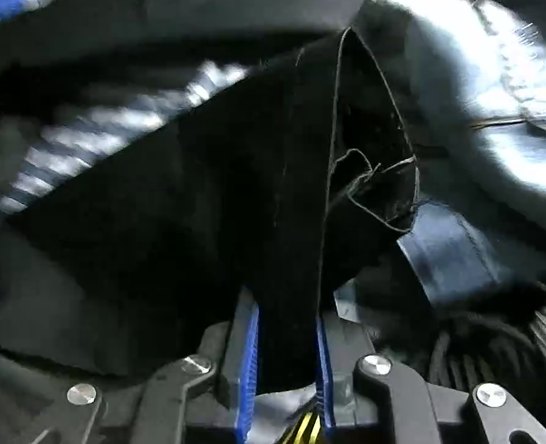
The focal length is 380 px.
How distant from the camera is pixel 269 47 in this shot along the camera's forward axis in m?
0.218

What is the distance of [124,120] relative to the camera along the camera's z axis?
0.229 m

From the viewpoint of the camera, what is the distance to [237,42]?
0.722ft

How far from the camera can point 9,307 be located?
16.9 cm

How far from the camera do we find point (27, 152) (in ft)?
0.755

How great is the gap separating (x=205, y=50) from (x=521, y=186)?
0.661 ft

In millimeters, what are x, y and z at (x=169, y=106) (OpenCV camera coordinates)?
(-67, -73, 227)

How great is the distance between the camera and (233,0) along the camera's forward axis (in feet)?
0.742

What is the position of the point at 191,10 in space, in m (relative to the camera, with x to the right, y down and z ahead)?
(-0.058, -0.145, 0.225)

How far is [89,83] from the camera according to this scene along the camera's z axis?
234mm

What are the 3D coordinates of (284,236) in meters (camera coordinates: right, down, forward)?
(0.003, 0.004, 0.105)

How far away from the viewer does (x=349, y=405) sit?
7.0 centimetres

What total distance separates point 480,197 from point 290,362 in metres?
0.097

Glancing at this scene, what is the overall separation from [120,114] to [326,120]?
18.0 cm

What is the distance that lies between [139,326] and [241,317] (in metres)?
0.086

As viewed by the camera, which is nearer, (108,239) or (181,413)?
(181,413)

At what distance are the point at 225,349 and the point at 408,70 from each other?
14.0 centimetres

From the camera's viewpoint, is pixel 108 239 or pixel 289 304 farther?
pixel 108 239

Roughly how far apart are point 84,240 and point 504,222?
193 millimetres

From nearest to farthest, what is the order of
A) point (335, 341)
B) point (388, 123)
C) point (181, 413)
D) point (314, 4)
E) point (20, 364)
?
point (181, 413)
point (335, 341)
point (388, 123)
point (20, 364)
point (314, 4)

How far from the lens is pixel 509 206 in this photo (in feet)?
0.408

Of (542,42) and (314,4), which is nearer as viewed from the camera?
(542,42)

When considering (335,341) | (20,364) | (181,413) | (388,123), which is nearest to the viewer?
(181,413)
